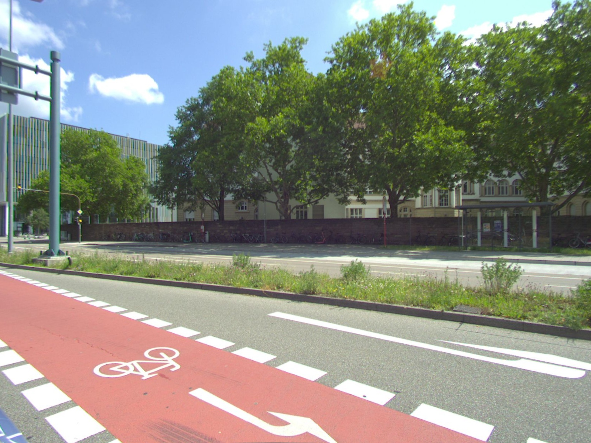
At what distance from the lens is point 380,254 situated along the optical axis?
2108cm

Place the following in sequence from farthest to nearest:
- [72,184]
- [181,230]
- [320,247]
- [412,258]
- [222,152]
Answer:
[72,184]
[181,230]
[222,152]
[320,247]
[412,258]

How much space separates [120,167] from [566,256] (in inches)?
1927

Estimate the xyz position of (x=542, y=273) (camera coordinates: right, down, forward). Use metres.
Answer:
(8.64, 1.78, 13.36)

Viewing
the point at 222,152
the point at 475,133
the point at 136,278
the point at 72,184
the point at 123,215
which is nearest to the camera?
the point at 136,278

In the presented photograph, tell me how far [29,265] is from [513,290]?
1430cm

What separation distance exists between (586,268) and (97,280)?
1718 centimetres

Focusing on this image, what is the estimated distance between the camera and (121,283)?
9250mm

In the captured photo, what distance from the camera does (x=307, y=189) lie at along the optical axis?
41.4 meters

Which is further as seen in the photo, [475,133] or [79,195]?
[79,195]

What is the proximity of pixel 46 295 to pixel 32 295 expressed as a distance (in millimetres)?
381

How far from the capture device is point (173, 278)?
9.00 meters

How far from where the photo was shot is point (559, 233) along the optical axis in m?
27.4

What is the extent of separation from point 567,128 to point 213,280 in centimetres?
2534

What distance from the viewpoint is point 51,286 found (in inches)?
344

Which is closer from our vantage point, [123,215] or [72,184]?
[72,184]

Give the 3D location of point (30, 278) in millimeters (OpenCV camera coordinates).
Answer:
(-7647, 1605, 10261)

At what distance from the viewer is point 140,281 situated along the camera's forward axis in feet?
29.8

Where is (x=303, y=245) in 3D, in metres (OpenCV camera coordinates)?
(0.69, 2.04, 32.67)

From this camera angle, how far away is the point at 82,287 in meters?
8.53

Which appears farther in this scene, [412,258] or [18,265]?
[412,258]

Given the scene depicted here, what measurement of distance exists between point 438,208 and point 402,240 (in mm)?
28401

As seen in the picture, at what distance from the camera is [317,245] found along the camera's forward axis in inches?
1272
